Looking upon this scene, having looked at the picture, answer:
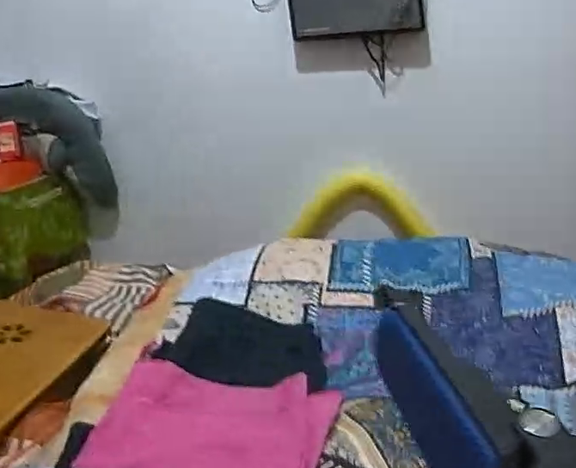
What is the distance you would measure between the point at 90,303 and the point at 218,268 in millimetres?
316

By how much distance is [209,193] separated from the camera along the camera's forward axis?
5.863ft

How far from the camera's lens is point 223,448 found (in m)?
0.495

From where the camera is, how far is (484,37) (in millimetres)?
1430

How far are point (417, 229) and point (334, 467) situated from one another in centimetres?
123.9

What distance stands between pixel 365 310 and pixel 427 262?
0.528 feet

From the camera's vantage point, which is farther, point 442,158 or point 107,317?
point 442,158

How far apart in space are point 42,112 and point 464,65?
1.364 metres

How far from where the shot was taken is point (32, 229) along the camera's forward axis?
1578 millimetres

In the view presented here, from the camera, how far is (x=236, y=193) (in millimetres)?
1766

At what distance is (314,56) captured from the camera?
156.0 cm

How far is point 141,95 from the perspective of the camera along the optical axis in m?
1.723

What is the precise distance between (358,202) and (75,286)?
90.7 cm

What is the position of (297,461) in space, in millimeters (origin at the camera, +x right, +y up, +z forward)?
(18, -213, 471)

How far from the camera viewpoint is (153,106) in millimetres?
1727

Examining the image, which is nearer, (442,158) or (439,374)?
(439,374)

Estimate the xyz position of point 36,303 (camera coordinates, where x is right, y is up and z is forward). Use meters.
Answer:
(-0.571, -0.172, 1.126)

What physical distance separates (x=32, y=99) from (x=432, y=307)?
145.0cm

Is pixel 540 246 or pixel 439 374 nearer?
pixel 439 374

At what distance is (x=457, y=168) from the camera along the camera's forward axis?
5.183 feet

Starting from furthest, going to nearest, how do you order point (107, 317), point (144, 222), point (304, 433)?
point (144, 222) → point (107, 317) → point (304, 433)

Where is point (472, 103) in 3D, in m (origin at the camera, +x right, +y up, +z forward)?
(0.569, 0.367, 1.504)

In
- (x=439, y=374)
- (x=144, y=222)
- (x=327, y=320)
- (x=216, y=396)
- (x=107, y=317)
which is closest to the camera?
(x=439, y=374)
